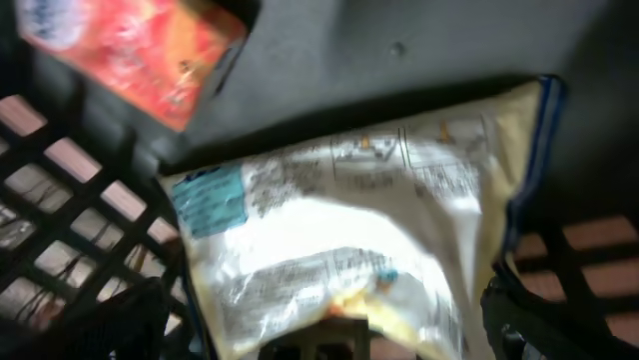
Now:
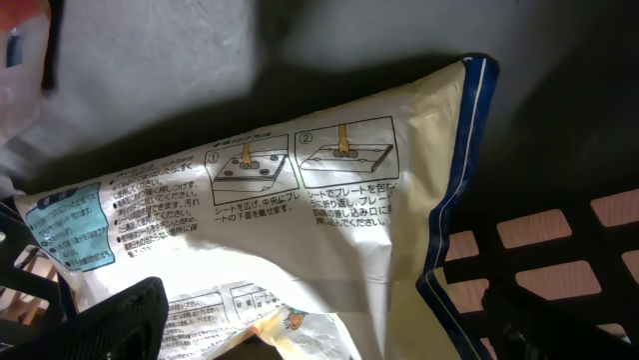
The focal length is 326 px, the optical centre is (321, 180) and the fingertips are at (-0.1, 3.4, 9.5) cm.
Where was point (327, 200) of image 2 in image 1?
[429, 176]
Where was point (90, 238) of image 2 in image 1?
[226, 204]
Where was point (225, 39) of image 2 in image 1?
[356, 57]
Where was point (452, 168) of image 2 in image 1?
[528, 163]
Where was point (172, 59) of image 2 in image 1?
[314, 71]
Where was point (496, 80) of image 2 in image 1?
[566, 96]
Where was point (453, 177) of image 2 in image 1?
[529, 171]
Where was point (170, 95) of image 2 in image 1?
[304, 99]
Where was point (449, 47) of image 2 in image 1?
[527, 68]
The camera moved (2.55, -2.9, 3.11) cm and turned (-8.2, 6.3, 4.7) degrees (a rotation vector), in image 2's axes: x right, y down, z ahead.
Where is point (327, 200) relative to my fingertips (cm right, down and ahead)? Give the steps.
Same point in image 1: (429, 176)
Lens distortion: small
Corrected for the turn = (429, 176) rotated by (8.2, -6.3, -4.7) degrees = (389, 122)
Parallax in y = 122 − 200 = -78 px
Pixels from centre = 122 − 180 = -58 px
Depth = (focal length × move down − pixels from centre × move ahead) / parallax = (326 × (-2.9) − (-58) × 3.11) / (-78) = (-945.4 − (-180.38)) / (-78) = -765.02 / (-78) = 9.8 cm
Right of the camera = (x − centre x) × depth / focal length = (327 − 321) × 9.8 / 326 = 0.2 cm
Down from the camera = (y − centre y) × depth / focal length = (200 − 180) × 9.8 / 326 = 0.6 cm
Offset = (right, down, depth) − fingertips = (0.2, 0.6, 9.8) − (-0.1, 3.4, 9.5) = (0.3, -2.8, 0.3) cm
Would the fingertips close on that exact spot? no
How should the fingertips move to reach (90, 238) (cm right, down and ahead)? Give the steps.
Same point in image 1: (226, 204)
Lens distortion: small
Corrected for the turn = (226, 204) rotated by (8.2, -6.3, -4.7) degrees = (186, 167)
Parallax in x = 186 − 90 = 96 px
Pixels from centre = 186 − 321 = -135 px
Depth = (focal length × move right − pixels from centre × move ahead) / parallax = (326 × 2.55 − (-135) × 3.11) / 96 = (831.3 − (-419.85)) / 96 = 1251.15 / 96 = 13.0 cm
Right of the camera ≈ -9.4 cm
Down from the camera ≈ 2.3 cm
Offset = (right, down, depth) − fingertips = (-9.4, 2.3, 13.0) − (-0.1, 3.4, 9.5) = (-9.3, -1.1, 3.5) cm
Would the fingertips close on that exact spot? no
